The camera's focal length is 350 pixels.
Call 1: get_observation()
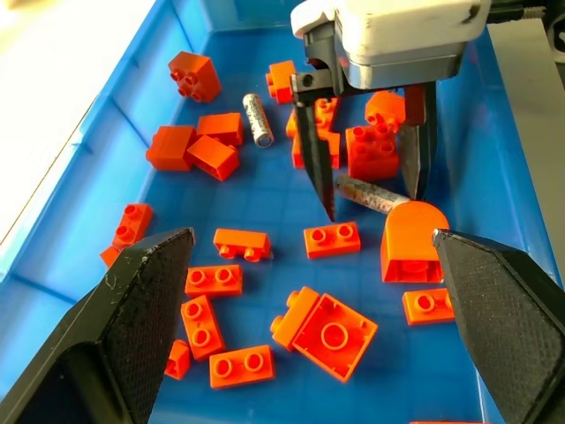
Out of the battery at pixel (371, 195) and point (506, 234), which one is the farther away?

The battery at pixel (371, 195)

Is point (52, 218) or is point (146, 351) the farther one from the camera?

Point (52, 218)

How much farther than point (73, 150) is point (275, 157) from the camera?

About 5.2 centimeters

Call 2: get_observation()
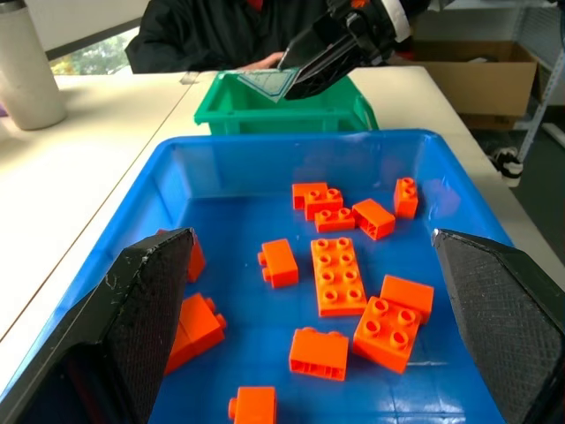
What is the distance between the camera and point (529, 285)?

About 6.4 centimeters

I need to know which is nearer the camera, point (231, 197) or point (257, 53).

Point (231, 197)

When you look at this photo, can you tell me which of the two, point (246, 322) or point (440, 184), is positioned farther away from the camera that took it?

Point (440, 184)

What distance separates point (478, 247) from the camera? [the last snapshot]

About 7.9 centimeters

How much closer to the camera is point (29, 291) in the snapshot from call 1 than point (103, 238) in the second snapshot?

4.2 centimeters

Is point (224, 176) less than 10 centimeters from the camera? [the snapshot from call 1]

No

